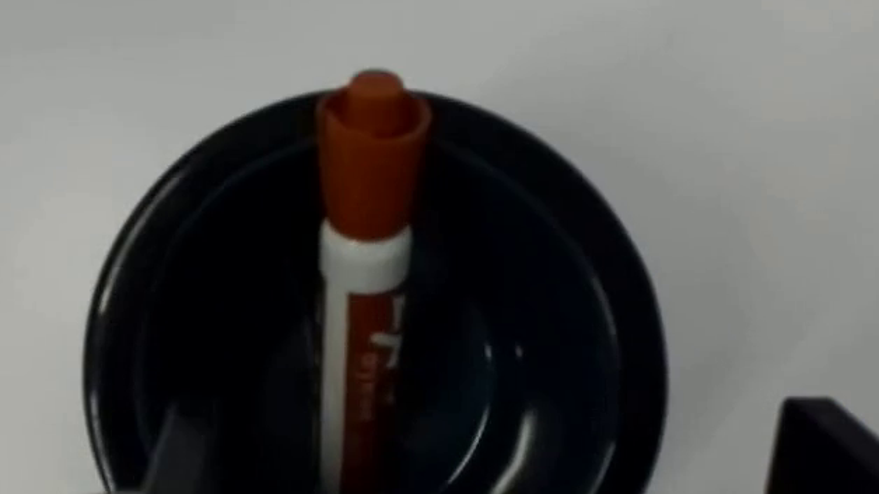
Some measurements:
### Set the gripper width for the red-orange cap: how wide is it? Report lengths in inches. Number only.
0.7

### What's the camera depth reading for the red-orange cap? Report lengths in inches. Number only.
6.6

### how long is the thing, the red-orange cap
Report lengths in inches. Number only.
1.2

